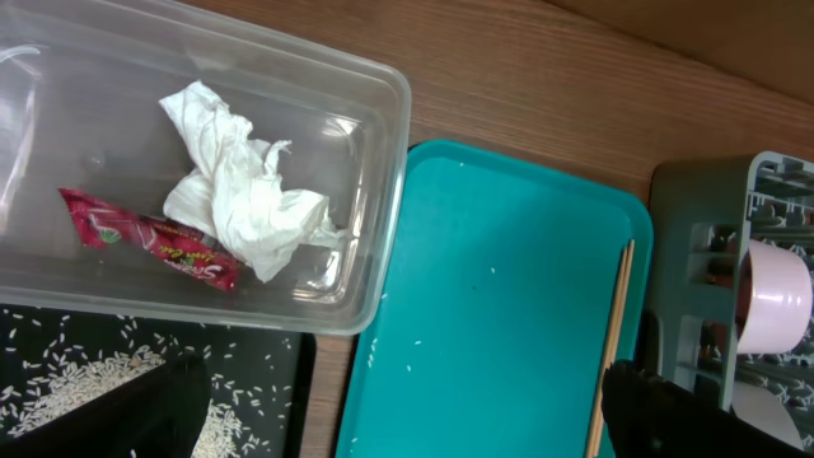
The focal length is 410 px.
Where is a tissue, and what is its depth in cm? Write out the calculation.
Position in the image: (227, 199)
Edge pixels: (208, 235), (269, 144)
Size in pixels = √((269 - 208)² + (235 - 144)²) = 110 px
True size ≈ 8.7 cm
Depth = focal length × true size / size in pixels = 410 × 8.7 / 110 = 32.4 cm
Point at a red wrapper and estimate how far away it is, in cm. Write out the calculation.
Position in the image: (108, 224)
Edge pixels: (70, 214), (238, 268)
Size in pixels = √((238 - 70)² + (268 - 214)²) = 176 px
True size ≈ 12.9 cm
Depth = focal length × true size / size in pixels = 410 × 12.9 / 176 = 30.1 cm
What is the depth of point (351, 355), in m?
0.378
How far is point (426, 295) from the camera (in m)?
0.396
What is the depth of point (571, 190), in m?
0.438
